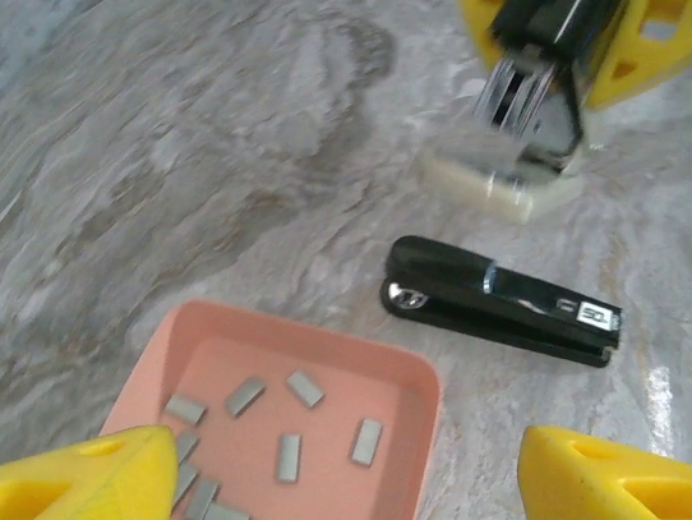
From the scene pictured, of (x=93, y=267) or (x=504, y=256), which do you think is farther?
(x=93, y=267)

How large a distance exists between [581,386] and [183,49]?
518mm

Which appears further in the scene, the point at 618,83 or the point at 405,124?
the point at 405,124

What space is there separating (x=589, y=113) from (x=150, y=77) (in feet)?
1.670

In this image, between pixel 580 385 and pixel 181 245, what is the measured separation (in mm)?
309

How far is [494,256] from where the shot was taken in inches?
14.51

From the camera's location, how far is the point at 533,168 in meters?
0.136

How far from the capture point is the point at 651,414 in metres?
0.297

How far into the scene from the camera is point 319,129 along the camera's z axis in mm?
463

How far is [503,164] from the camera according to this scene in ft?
0.432

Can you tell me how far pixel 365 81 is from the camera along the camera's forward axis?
49.2cm

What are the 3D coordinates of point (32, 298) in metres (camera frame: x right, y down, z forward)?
(-0.252, 0.031, 0.395)

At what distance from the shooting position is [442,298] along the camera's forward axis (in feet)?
1.028

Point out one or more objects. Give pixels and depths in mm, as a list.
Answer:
- black stapler [499, 303]: 299 mm
- tray [309, 336]: 313 mm
- staples [289, 451]: 302 mm

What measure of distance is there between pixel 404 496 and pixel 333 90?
367mm

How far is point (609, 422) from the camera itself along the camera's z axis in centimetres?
29.7

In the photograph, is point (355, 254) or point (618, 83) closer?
point (618, 83)

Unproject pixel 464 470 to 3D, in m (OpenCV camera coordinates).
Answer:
(0.069, 0.124, 0.292)
